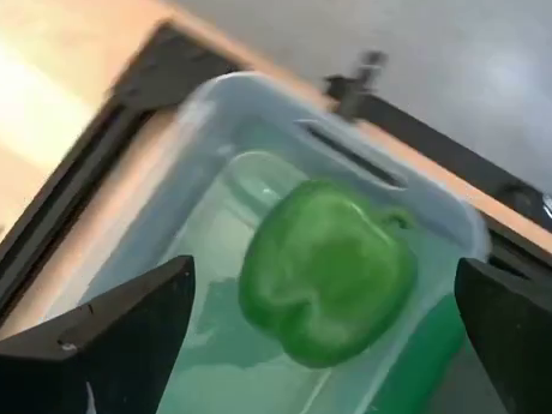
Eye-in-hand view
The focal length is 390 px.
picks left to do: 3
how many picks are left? 3 picks
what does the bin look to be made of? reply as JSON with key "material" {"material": "plastic"}
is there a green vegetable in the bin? Yes, there is
What's the range from the camera to the spot at column 138, row 161? Measure in m. Digits only. 0.254
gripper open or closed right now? The gripper is open.
